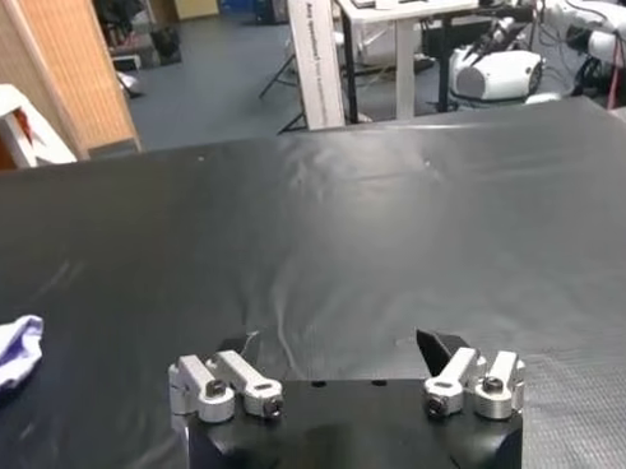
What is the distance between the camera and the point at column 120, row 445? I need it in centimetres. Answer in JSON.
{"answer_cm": 24.6}
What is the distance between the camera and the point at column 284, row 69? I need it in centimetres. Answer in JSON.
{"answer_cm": 360.6}
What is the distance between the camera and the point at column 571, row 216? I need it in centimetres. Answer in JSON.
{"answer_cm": 36.2}
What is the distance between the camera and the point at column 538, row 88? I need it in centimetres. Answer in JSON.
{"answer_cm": 259.8}
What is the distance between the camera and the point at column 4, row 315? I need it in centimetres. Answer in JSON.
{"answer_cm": 35.7}
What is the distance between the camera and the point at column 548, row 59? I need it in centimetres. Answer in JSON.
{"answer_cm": 301.4}
